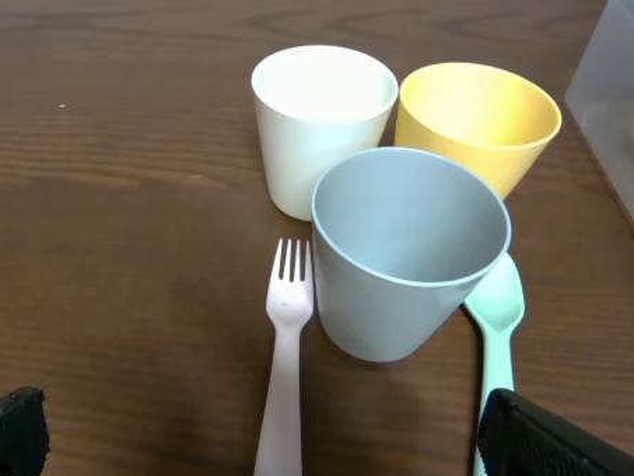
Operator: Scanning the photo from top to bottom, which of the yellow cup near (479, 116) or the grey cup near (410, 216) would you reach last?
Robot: the grey cup
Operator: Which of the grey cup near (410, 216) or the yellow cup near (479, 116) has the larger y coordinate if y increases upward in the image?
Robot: the yellow cup
